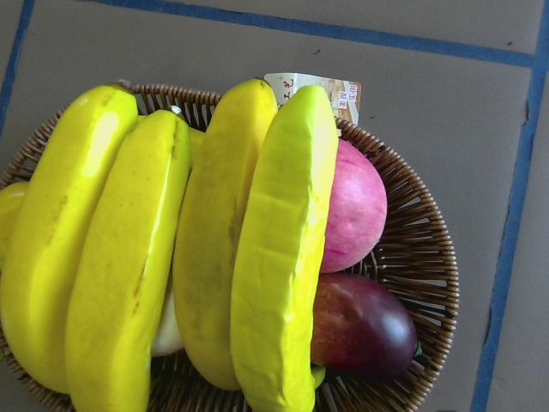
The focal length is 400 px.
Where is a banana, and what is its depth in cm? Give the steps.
Position in the image: (67, 180)
Edge pixels: (24, 369), (97, 87)
Apparent span = √((97 - 24)² + (369 - 87)²) = 291 px
True span ≈ 15.0 cm
Depth = focal length · true span / apparent span = 400 · 15.0 / 291 = 20.6 cm
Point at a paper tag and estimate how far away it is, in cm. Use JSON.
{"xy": [344, 92], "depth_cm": 29.2}
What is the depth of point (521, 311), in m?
0.275
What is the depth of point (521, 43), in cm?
28.4
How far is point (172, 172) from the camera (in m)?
0.197
